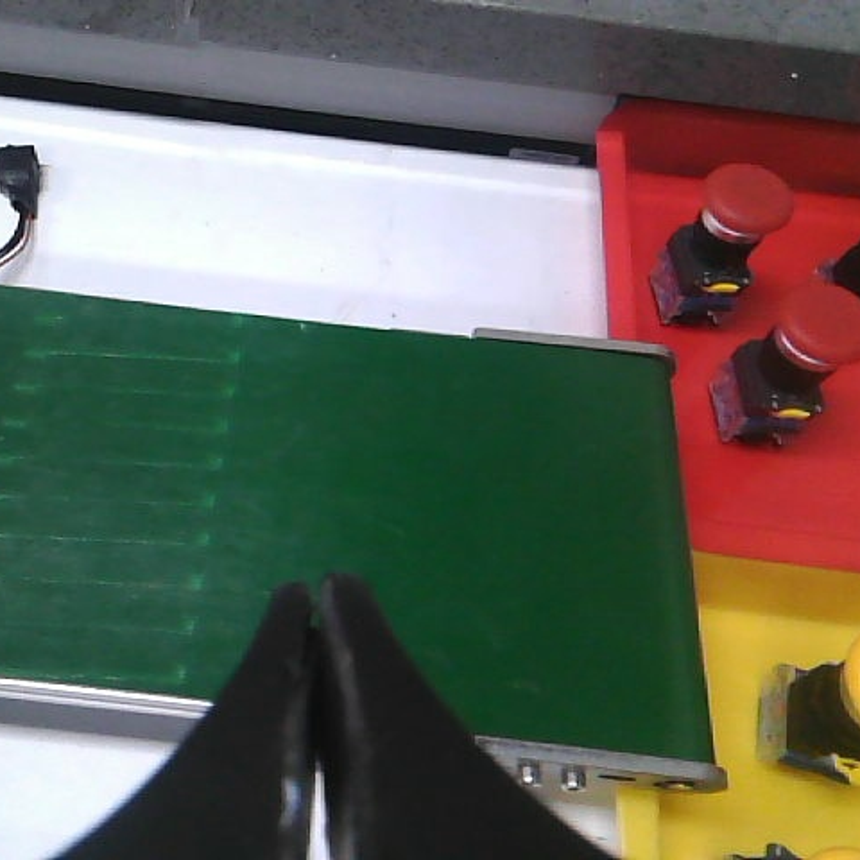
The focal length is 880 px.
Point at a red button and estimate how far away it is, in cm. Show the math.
Pixel: (748, 197)
Opposite edges: (706, 194), (791, 204)
Span in pixels = sqrt((791 - 706)^2 + (204 - 194)^2) = 86 px
Physical span ≈ 3.5 cm
Distance = focal length * physical span / span in pixels = 880 * 3.5 / 86 = 35.8 cm
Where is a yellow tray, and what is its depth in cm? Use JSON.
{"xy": [769, 613], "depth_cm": 35.8}
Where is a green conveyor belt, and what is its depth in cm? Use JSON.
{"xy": [11, 482], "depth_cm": 30.2}
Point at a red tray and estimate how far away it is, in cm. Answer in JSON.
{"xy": [812, 500], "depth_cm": 38.5}
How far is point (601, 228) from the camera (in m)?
0.42
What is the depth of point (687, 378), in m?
0.41
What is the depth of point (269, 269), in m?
0.44
